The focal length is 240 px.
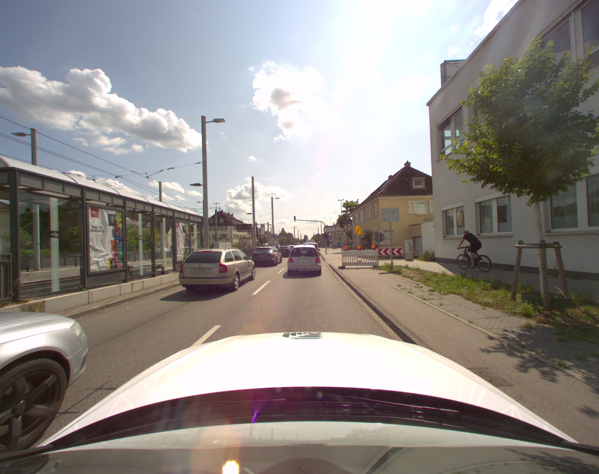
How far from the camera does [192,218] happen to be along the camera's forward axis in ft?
39.2

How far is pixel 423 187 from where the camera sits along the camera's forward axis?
81.8 feet

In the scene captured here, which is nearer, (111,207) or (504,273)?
(111,207)

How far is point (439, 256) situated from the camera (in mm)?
14835

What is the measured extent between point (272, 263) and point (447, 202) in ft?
38.2

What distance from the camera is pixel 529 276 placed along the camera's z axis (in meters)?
8.23

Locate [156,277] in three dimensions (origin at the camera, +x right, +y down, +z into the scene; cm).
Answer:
(-520, 147, 869)

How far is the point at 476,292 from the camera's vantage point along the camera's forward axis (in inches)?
240

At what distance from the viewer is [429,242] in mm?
17272

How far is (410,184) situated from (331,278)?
19049 mm

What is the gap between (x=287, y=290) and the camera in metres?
8.18

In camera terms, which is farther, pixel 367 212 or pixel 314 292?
pixel 367 212

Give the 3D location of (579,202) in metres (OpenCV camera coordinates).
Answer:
(8.63, -1.03, 7.42)

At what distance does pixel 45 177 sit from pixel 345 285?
8784mm

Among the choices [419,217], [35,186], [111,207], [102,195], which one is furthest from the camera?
[419,217]

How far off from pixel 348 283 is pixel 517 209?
7.21m

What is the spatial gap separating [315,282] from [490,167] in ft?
22.1

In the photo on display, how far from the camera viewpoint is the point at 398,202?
24479 mm

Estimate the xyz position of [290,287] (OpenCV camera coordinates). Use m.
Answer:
(-0.33, 1.82, 8.67)

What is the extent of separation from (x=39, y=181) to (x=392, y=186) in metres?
25.6

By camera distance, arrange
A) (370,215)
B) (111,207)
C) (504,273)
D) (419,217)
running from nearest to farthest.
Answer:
(111,207) < (504,273) < (419,217) < (370,215)

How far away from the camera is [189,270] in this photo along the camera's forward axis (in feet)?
24.0

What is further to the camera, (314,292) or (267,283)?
(267,283)
